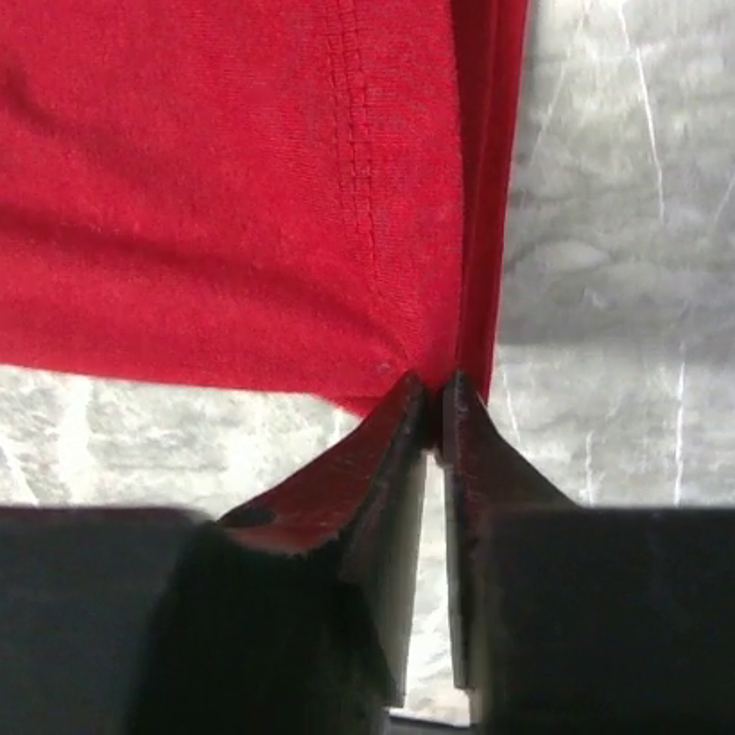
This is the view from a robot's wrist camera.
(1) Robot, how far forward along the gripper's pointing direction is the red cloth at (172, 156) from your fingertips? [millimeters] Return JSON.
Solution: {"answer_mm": 45}
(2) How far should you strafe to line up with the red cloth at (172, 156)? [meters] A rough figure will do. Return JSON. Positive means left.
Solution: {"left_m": 0.06}
